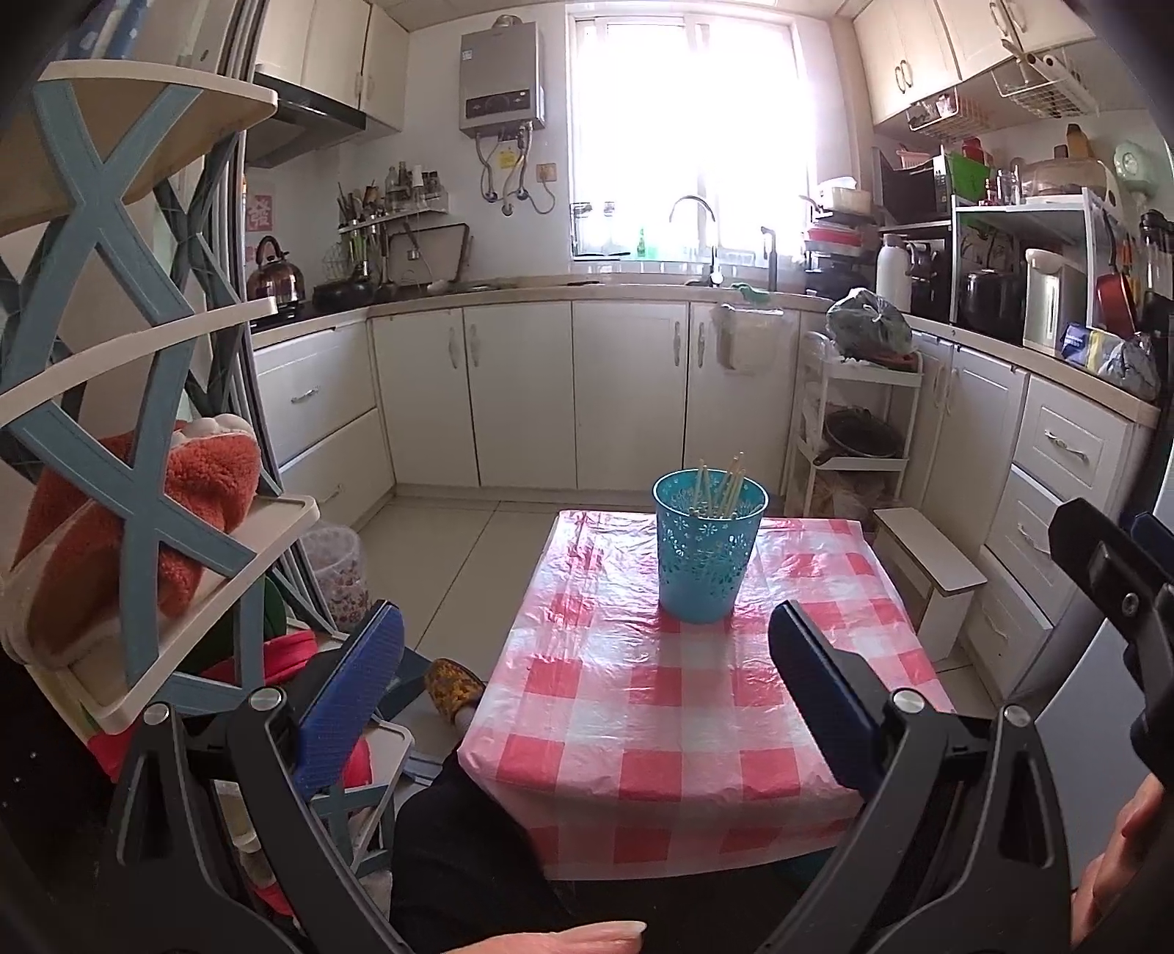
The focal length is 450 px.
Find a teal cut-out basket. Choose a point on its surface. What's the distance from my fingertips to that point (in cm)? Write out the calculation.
Where the fingertips would meet: pixel (583, 595), depth ≈ 13.1 cm
Teal cut-out basket: pixel (703, 555), depth ≈ 48.2 cm
Forward = object depth − fingertip depth = 48.2 − 13.1 = 35.1 cm
Right of the fingertips ≈ 13.1 cm
Down from the fingertips ≈ 5.0 cm
Distance = √(forward² + right² + down²) = √(35.1² + 13.1² + 5.0²) = 37.8 cm
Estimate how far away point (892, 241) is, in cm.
116.0
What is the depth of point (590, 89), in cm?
148.9
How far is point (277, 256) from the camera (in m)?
1.21
